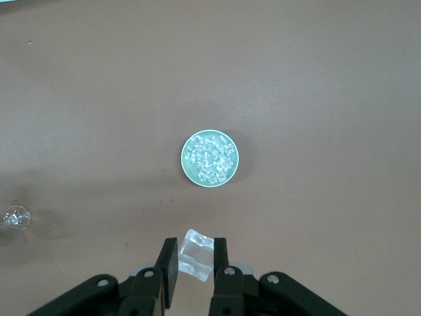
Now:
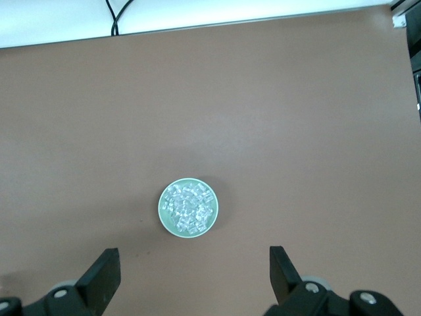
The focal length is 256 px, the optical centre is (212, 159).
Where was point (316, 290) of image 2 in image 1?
on the gripper
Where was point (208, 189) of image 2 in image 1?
[230, 142]
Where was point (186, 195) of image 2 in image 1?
[208, 146]
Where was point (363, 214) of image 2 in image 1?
[388, 177]
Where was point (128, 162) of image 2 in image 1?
[154, 114]
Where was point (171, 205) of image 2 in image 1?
[193, 155]
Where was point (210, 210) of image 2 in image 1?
[231, 163]
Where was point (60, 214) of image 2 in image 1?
[92, 159]
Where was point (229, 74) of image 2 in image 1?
[258, 24]
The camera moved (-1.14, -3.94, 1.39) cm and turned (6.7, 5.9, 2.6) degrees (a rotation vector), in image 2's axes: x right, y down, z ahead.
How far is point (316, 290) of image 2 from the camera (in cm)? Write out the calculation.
Same point in image 1: it moves with the camera, so can't triangulate
Estimated depth ≈ 10.1 cm
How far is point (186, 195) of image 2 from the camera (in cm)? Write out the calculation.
Same point in image 1: (208, 146)
Lens distortion: small
Without the rotation = (208, 146) rotated by (-6.7, -5.9, -2.6) degrees = (182, 177)
Shift in y = 177 - 195 = -18 px
Pixels from centre = 177 - 159 = 18 px
Depth = (focal length · move down - pixels from centre · move ahead) / shift = (256 · (-3.94) - 18 · 1.39) / (-18) = (-1008.64 - 25.02) / (-18) = -1033.66 / (-18) = 57.4 cm
